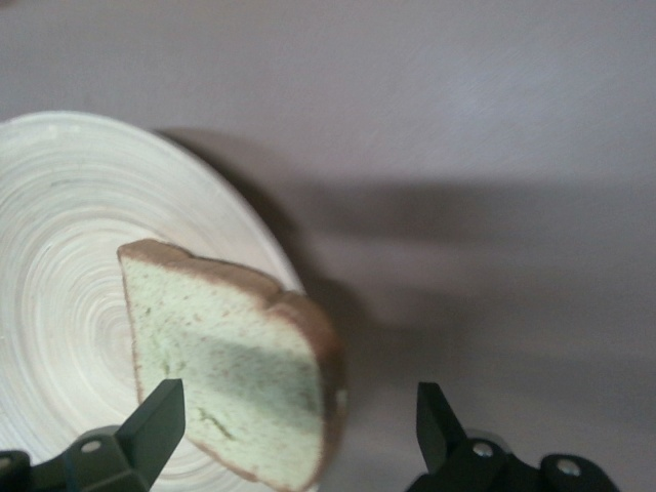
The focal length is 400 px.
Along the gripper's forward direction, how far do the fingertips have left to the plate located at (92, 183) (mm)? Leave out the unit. 65
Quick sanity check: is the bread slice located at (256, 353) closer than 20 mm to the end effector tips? Nope.
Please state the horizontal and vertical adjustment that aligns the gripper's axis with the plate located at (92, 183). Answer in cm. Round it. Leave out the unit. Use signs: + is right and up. [-12, 9]
